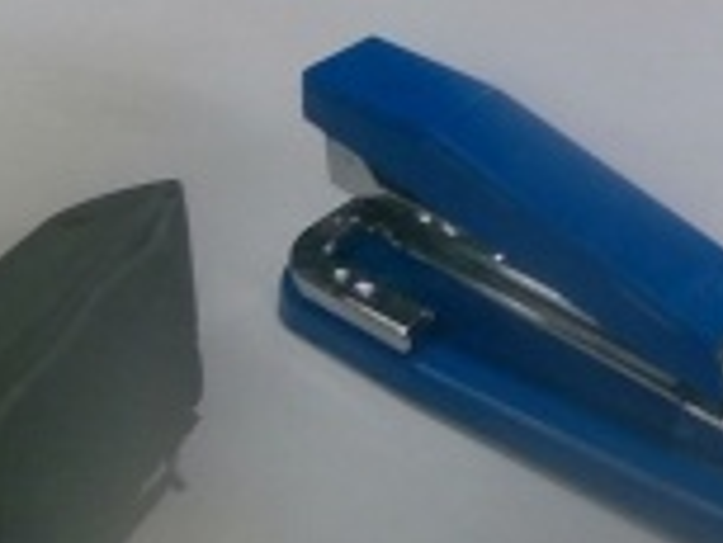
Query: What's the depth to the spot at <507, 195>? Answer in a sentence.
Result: The spot at <507, 195> lies at roughly 7.8in from the camera.
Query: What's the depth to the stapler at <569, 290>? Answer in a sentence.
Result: The stapler at <569, 290> lies at roughly 7.7in from the camera.
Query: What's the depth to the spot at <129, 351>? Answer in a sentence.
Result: The spot at <129, 351> lies at roughly 3.4in from the camera.
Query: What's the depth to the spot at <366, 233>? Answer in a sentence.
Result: The spot at <366, 233> lies at roughly 9.4in from the camera.
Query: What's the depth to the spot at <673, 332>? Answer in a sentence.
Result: The spot at <673, 332> lies at roughly 7.1in from the camera.
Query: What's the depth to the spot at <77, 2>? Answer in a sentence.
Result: The spot at <77, 2> lies at roughly 16.9in from the camera.
